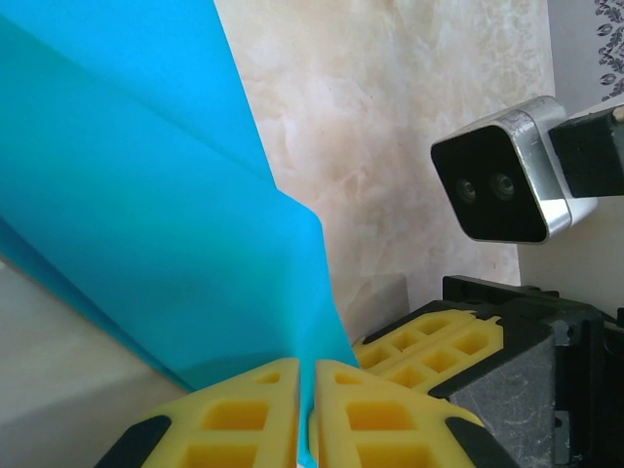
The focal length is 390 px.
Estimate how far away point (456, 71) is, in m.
0.222
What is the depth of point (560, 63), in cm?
45.8
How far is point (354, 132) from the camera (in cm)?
14.4
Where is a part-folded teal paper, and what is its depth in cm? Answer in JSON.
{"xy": [139, 209], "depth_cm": 7.6}
